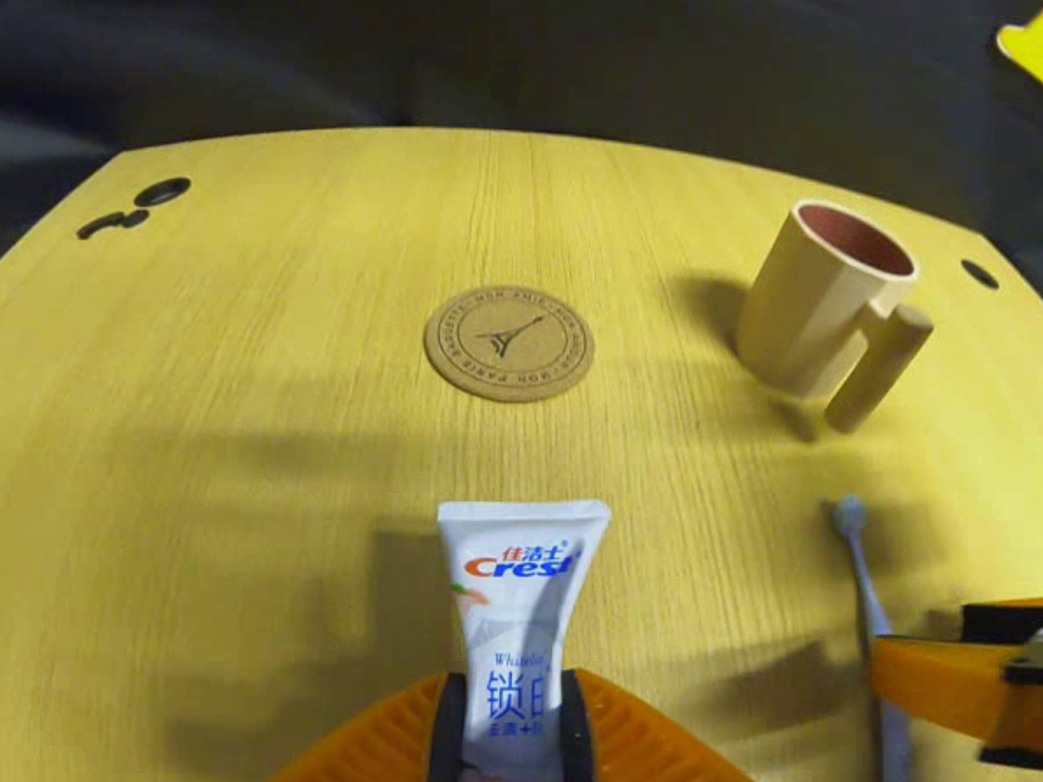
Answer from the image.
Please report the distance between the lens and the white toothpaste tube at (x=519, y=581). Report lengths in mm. I'd estimate 138 millimeters.
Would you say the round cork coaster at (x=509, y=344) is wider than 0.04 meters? yes
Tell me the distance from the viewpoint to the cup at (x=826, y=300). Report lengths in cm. The depth is 24.5 centimeters.
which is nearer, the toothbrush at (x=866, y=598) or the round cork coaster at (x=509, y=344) The toothbrush sits closer.
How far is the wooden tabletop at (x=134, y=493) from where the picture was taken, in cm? I'd estimate 21.0 centimeters.
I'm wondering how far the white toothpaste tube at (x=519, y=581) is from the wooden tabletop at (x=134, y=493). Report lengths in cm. About 18.9 centimeters.
